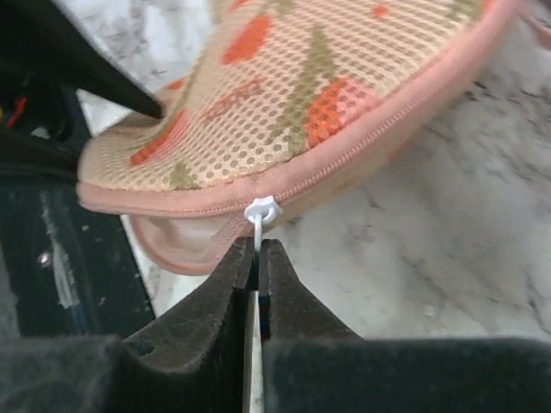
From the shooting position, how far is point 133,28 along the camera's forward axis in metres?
0.41

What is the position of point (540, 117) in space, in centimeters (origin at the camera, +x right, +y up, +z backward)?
(12.2, 4.1, -23.4)

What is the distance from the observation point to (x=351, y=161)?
0.13 m

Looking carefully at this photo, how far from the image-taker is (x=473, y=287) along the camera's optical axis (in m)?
0.24

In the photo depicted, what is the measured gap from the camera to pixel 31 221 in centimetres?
42.5

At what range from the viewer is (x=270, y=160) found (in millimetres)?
134

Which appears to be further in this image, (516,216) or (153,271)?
(153,271)

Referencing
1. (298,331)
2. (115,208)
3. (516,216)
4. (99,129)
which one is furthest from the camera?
(99,129)

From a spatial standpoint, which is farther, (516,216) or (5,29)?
(516,216)

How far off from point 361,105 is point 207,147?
4.8cm

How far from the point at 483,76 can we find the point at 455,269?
0.315 feet

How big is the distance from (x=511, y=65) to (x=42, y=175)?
21.8cm

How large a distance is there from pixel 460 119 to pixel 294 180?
0.512 feet

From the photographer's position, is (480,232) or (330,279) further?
(330,279)

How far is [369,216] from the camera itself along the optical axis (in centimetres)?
27.0

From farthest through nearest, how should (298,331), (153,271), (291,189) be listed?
1. (153,271)
2. (291,189)
3. (298,331)

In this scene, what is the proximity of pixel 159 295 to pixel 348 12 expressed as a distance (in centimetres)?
24.0

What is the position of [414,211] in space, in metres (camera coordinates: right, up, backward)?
(0.069, -0.003, -0.258)

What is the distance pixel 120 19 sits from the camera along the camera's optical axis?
16.70 inches

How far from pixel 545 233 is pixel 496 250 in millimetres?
22

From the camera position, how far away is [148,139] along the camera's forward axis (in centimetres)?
17.8

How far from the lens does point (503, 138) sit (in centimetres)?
24.1

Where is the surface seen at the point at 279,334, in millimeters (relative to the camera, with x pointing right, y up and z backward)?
(1, -20, -81)
